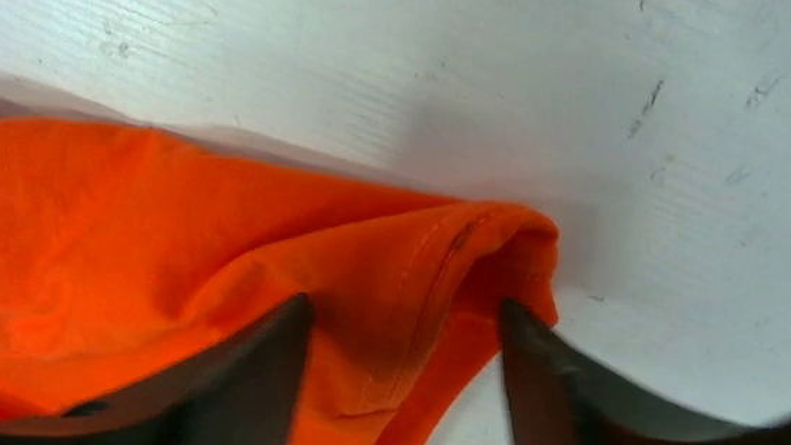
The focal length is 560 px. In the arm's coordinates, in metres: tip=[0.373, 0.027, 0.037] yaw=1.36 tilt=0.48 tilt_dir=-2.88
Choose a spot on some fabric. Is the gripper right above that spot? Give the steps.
Fabric: at (126, 245)
Going straight down, the gripper lands at: (403, 309)
Offset right in the image: about -0.079 m
Offset up in the image: about 0.012 m
Image right, in the arm's axes = (cos(yaw), sin(yaw)) = (cos(1.36), sin(1.36)) = (0.209, 0.978)
Image up, in the arm's axes = (-sin(yaw), cos(yaw)) = (-0.978, 0.209)
Move = offset right * image right + offset up * image up = -0.079 * (0.209, 0.978) + 0.012 * (-0.978, 0.209) = (-0.028, -0.075) m
Target = tip + move = (0.373, 0.027) + (-0.028, -0.075) = (0.345, -0.048) m
Length of the move = sqrt((-0.028)^2 + (-0.075)^2) = 0.080 m
Lined up (within 0.02 m)? 0.080 >= 0.02, so no
